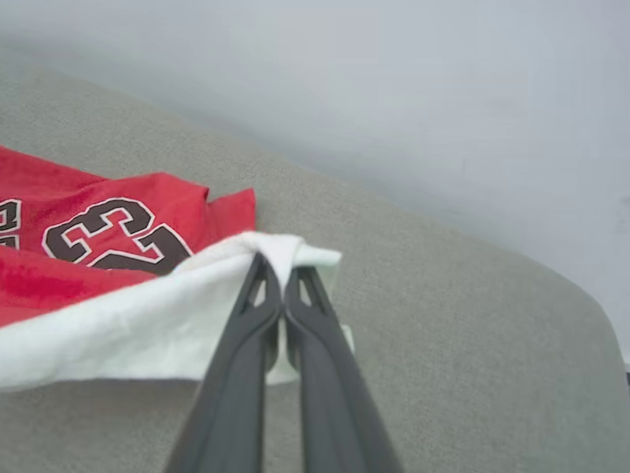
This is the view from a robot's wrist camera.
The photo places the pale wall located at (403, 51) at a depth of 459 millimetres.
The straight-line distance between the point at (467, 61) and the pale wall located at (403, 51) is 73 millimetres.
From the camera's viewpoint, the farther of the point at (356, 304) and the point at (471, 168) is the point at (471, 168).
The point at (420, 111) is at a depth of 510 millimetres.
Going straight from the point at (471, 168) to the point at (367, 146) covers 148 millimetres.
As for the point at (367, 146) and the point at (467, 61), the farther away is the point at (367, 146).
The distance separating the point at (607, 83) and the point at (553, 31) is roughly 85 millimetres.
